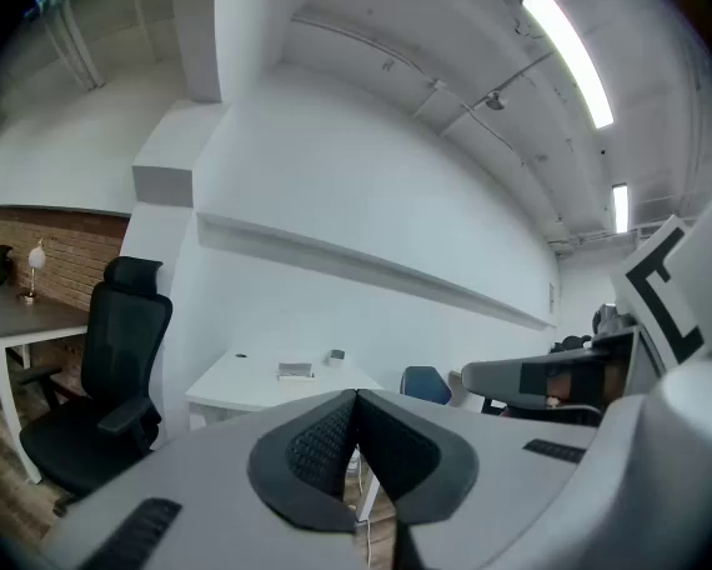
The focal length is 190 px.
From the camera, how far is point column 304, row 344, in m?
Close to 1.020 meters.

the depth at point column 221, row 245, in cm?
Depth: 87.9 centimeters.

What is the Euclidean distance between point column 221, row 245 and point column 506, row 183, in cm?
Straight line: 302.6 centimeters.

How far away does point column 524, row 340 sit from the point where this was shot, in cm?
Approximately 211.1 centimeters.

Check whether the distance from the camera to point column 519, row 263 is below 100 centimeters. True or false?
False

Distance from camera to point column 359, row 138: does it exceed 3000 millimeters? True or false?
False

